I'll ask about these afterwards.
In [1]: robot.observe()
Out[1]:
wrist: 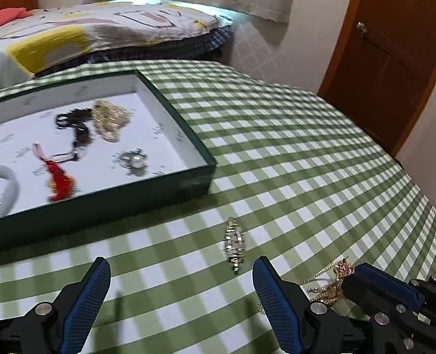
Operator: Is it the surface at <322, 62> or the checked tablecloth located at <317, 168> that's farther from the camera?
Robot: surface at <322, 62>
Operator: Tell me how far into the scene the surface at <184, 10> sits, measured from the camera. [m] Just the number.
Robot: 1.159
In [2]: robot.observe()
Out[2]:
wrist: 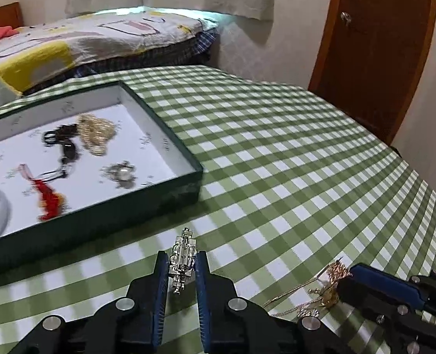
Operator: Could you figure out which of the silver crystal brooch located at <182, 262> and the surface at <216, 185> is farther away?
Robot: surface at <216, 185>
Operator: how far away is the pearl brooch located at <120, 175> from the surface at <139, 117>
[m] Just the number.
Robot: 0.096
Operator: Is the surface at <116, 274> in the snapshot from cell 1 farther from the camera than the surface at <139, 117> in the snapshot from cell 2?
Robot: No
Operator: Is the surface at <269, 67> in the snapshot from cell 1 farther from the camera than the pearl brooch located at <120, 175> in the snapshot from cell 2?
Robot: Yes
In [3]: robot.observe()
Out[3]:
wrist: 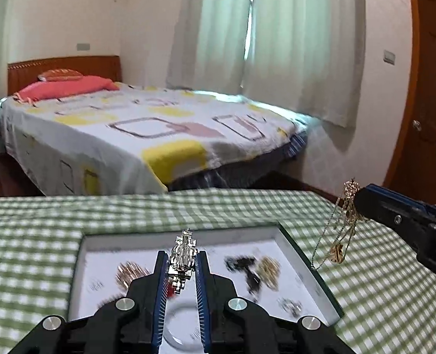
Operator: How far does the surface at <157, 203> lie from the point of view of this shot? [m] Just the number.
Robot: 0.492
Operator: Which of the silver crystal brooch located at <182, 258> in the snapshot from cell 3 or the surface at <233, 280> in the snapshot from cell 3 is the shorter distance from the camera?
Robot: silver crystal brooch located at <182, 258> in the snapshot from cell 3
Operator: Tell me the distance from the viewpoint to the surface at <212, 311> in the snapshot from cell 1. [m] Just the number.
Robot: 0.129
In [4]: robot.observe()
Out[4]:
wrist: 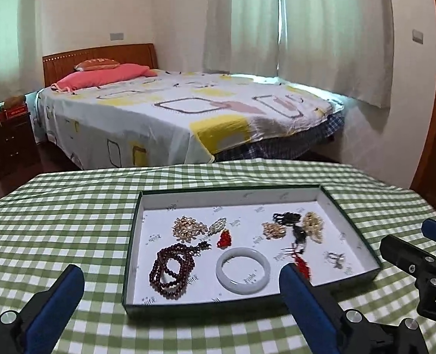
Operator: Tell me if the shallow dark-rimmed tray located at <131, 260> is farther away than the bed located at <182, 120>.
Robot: No
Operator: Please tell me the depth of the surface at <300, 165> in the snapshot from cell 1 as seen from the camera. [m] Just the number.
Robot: 0.267
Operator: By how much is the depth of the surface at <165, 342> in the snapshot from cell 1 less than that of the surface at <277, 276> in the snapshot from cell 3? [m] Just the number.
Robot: 0.229
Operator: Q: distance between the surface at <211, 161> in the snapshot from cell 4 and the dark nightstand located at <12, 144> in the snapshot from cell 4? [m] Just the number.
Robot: 1.870
